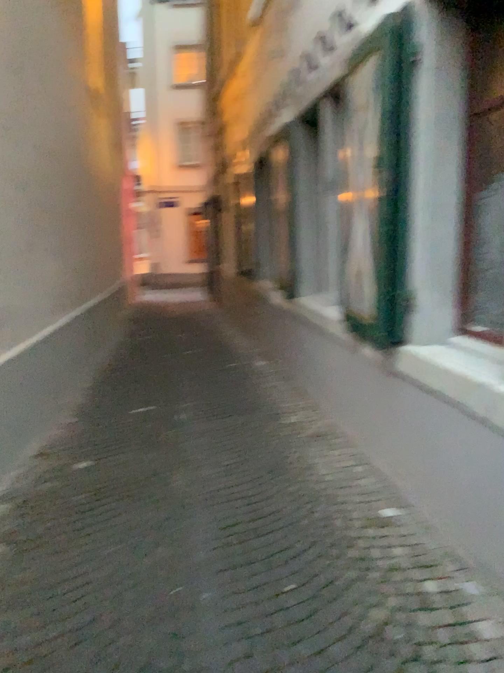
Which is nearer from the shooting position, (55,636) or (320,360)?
(55,636)

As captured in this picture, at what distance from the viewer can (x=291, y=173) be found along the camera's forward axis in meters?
4.71

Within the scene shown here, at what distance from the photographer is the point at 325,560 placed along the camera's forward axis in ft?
7.69

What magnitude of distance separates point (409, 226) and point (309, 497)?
1.47 meters

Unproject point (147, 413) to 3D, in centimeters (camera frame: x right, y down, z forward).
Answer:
(-85, 69, 457)

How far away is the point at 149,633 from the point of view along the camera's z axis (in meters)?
1.94

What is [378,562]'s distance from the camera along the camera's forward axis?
2291mm

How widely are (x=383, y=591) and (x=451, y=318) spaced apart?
1256 mm

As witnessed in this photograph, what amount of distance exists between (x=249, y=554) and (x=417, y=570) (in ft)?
2.31

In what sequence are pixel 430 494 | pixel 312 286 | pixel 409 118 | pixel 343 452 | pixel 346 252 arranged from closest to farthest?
pixel 430 494 → pixel 409 118 → pixel 346 252 → pixel 343 452 → pixel 312 286

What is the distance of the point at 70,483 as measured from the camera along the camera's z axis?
3.15m

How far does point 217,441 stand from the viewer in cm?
390

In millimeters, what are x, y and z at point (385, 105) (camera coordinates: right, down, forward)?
(607, -1005, 2502)

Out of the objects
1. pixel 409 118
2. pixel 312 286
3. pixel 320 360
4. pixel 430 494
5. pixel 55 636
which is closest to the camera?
pixel 55 636

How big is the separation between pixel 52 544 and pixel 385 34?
269cm

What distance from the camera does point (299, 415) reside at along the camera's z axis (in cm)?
426

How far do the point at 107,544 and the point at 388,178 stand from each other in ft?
6.88

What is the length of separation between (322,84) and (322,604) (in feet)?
9.17

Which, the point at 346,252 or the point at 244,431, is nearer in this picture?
the point at 346,252

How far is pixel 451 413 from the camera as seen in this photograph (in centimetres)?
212

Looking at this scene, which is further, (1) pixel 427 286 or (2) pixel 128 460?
(2) pixel 128 460

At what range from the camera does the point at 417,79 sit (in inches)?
96.5

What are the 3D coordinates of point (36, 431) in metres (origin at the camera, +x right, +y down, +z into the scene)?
(-1.55, 0.74, 4.02)
